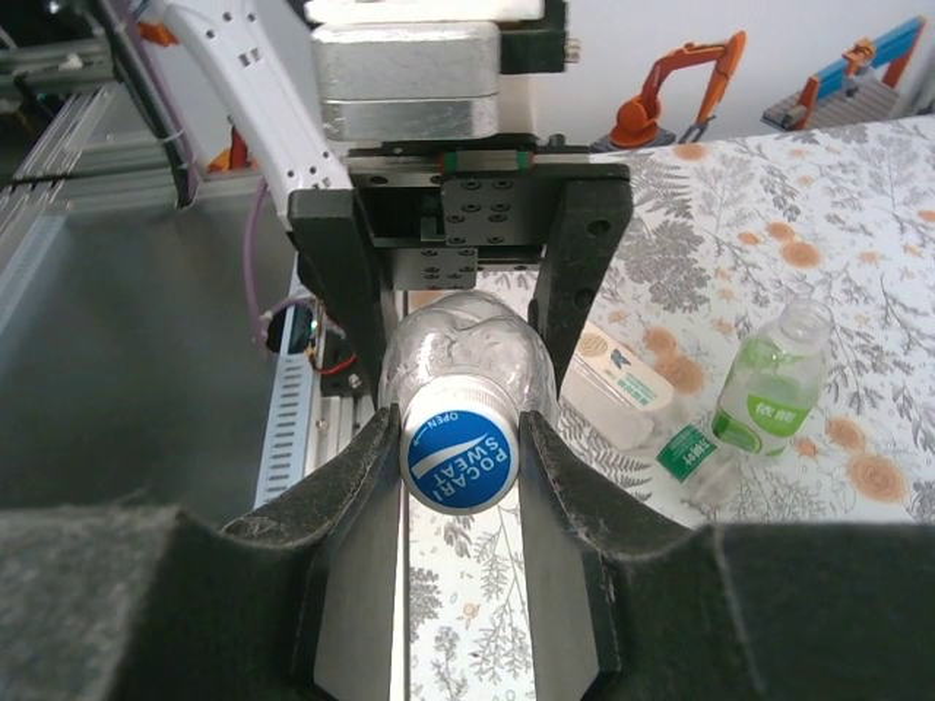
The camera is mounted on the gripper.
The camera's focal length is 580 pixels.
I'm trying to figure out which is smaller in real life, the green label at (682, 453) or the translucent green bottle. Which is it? the green label
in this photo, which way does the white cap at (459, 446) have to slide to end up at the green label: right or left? right
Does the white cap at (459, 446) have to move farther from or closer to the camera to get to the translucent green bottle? farther
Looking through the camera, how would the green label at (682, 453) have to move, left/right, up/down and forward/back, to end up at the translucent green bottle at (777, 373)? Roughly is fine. 45mm right / 64mm up / 54mm back
